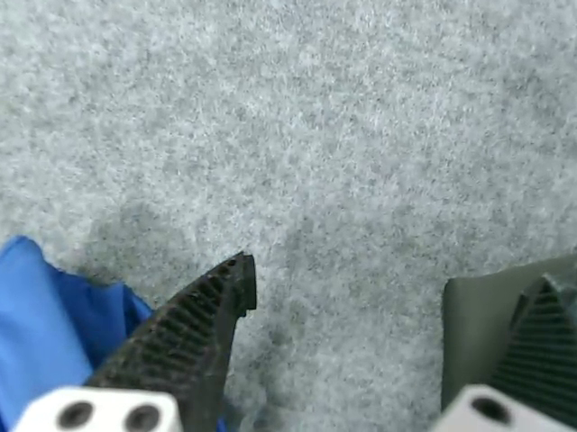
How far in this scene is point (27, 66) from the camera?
14.1cm

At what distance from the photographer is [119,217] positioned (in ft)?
0.474

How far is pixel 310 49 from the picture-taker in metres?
0.148

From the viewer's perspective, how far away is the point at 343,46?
5.86 inches

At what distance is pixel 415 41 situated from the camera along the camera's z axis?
0.494ft

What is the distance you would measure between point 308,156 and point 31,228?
100 millimetres

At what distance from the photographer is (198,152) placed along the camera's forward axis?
14.6 centimetres

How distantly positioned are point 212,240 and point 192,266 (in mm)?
12

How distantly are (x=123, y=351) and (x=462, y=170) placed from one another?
12.9 centimetres

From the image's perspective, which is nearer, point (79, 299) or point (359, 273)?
point (79, 299)

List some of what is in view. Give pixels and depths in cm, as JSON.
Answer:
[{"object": "blue shirt", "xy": [36, 306], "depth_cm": 10.9}]

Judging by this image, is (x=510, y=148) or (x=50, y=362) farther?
(x=510, y=148)

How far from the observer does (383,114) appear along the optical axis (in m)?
0.151

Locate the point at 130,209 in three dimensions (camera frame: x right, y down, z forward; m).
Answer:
(-0.054, -0.001, 0.145)

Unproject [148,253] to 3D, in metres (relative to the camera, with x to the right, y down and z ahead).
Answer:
(-0.048, 0.015, 0.146)

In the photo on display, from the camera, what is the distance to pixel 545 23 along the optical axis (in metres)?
0.154

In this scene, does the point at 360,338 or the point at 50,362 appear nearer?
the point at 50,362

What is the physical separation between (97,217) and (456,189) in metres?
0.131
